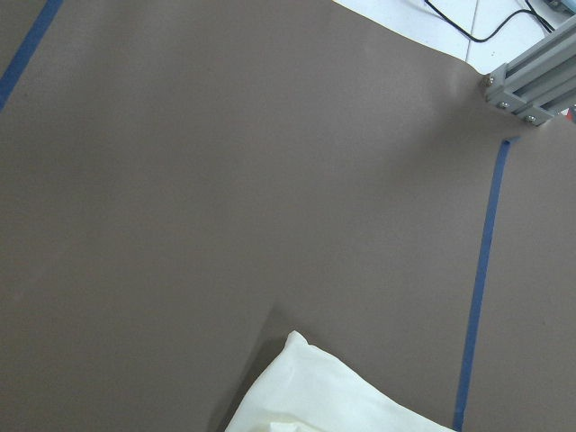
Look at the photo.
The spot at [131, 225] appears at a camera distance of 292 mm.
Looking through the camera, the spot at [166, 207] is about 302 mm away.
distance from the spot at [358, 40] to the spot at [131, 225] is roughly 255 mm
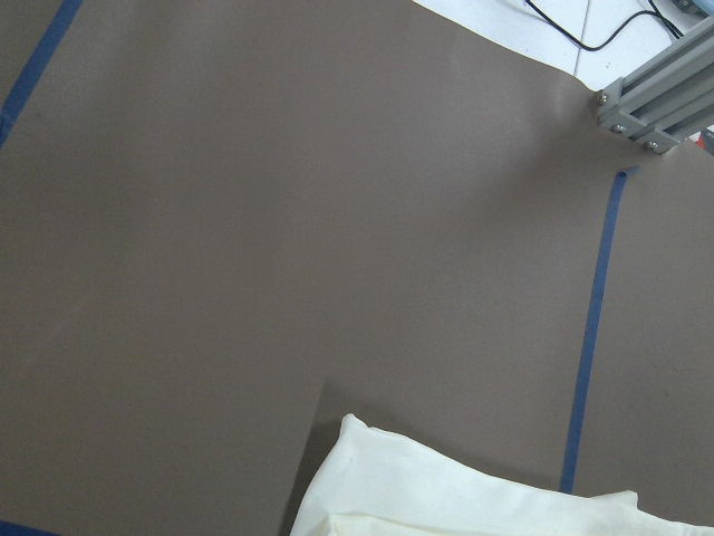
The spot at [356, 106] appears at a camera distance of 356 mm.
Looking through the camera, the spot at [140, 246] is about 298 mm away.
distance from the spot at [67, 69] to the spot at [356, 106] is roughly 178 mm
